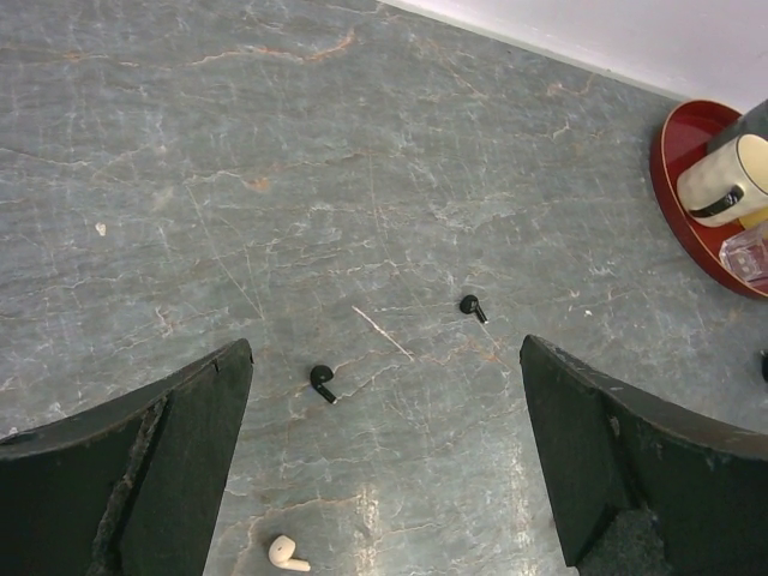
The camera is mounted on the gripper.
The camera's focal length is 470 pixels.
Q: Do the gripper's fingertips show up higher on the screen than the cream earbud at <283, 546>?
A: Yes.
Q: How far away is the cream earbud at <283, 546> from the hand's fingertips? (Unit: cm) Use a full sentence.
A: The Euclidean distance from the gripper fingertips to the cream earbud at <283, 546> is 23.8 centimetres.
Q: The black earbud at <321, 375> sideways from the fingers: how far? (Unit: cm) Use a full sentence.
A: Measured left/right from the fingertips, the black earbud at <321, 375> sits 5.2 centimetres left.
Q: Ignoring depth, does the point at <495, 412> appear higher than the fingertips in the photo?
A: No.
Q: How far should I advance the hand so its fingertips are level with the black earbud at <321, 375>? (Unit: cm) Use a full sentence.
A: Measured along the approach axis, the fingertips are short of the black earbud at <321, 375> by 10.1 centimetres.
